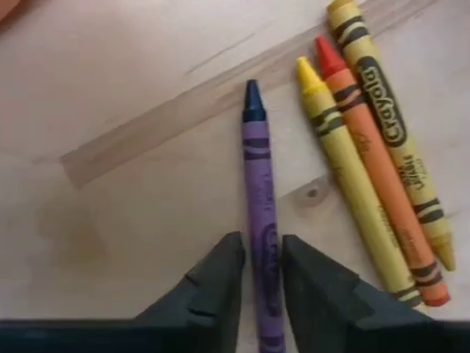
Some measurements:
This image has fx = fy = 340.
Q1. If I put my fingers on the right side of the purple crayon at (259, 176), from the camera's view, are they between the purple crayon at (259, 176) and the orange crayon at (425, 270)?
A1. Yes.

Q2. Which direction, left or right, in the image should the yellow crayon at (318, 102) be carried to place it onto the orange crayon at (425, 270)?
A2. Right.

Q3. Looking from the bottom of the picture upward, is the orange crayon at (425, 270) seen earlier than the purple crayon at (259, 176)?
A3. Yes.

